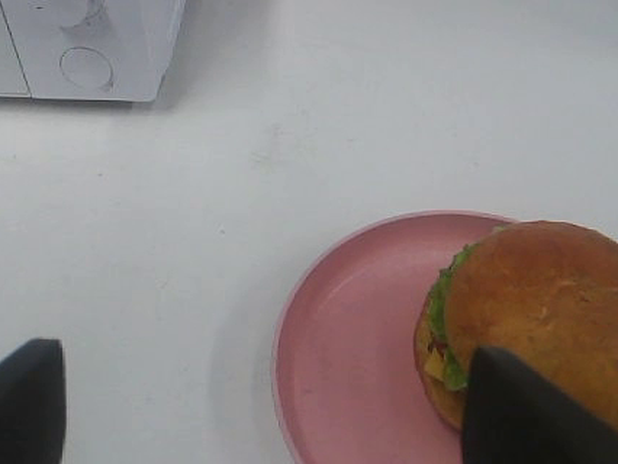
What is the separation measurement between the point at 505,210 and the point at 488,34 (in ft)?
0.644

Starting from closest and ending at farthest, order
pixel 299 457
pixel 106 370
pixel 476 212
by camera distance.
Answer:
pixel 299 457 < pixel 106 370 < pixel 476 212

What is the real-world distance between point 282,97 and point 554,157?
197 millimetres

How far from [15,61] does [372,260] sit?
0.286 m

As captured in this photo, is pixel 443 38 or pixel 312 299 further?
pixel 443 38

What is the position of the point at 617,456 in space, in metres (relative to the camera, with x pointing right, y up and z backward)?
(0.037, -0.027, -0.090)

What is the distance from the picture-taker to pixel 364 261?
41.4 cm

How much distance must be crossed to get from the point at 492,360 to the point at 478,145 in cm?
41.0

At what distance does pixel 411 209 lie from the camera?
0.468 m

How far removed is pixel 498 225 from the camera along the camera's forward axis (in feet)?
1.398

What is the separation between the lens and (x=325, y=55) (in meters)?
0.576

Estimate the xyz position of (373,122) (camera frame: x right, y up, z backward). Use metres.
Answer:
(0.047, 0.079, -0.525)

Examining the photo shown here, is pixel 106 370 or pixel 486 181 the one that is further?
pixel 486 181

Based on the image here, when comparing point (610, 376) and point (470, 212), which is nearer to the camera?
point (610, 376)

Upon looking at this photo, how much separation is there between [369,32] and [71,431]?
1.283 ft

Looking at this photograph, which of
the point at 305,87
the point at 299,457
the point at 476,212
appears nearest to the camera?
the point at 299,457

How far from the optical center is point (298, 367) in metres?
0.374

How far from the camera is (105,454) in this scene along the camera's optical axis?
35.7 cm

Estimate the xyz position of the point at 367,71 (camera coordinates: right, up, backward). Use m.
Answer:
(0.046, 0.125, -0.564)

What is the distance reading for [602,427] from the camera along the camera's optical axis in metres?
0.098

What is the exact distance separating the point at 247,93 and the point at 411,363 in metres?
0.258

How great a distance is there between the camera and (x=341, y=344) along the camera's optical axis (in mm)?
386

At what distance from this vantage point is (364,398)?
367 mm
